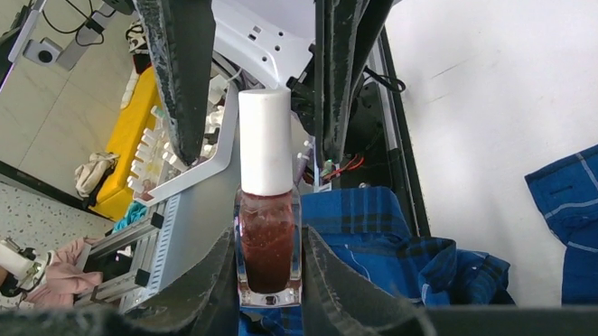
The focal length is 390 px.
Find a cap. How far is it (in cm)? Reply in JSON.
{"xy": [264, 103], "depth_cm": 11.0}
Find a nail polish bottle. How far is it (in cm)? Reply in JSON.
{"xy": [266, 204], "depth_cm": 11.5}
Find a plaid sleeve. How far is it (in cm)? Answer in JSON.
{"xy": [583, 189], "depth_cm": 31.9}
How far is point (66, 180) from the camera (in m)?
2.485
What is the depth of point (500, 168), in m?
0.384
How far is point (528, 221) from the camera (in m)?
0.342
